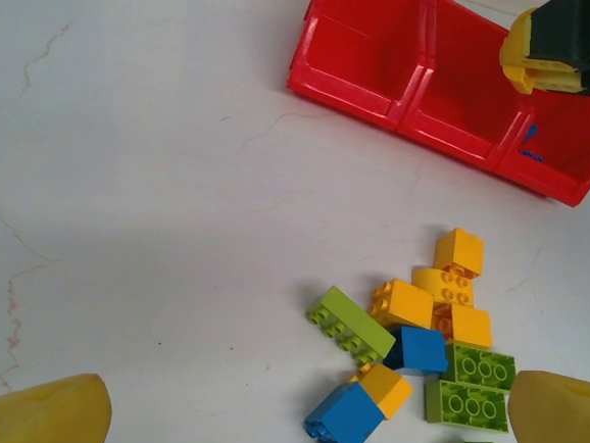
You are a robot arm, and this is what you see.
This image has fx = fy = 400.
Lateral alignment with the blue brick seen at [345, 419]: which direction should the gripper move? right
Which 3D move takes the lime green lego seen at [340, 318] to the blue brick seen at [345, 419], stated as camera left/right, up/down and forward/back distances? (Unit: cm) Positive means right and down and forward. +0.1, +6.1, -3.0
